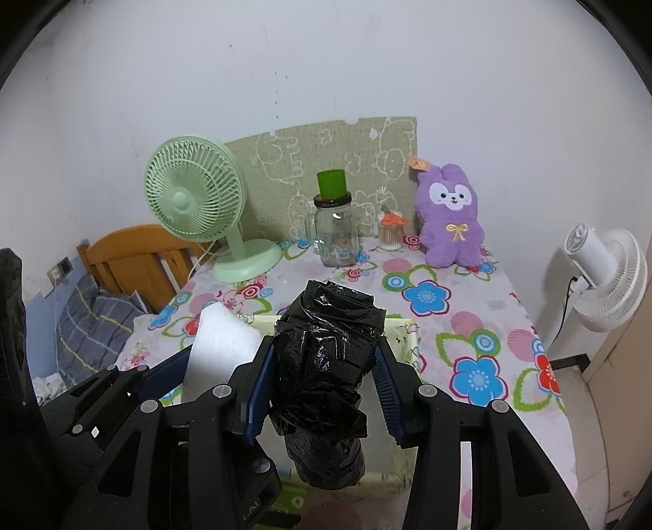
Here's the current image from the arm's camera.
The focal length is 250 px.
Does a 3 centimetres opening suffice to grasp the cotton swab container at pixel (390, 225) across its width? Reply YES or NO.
NO
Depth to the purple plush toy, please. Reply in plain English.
The range from the camera to the purple plush toy is 42.0 centimetres.
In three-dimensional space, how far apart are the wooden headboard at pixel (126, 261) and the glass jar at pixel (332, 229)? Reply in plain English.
Between the wooden headboard at pixel (126, 261) and the glass jar at pixel (332, 229), the distance is 87.4 centimetres.
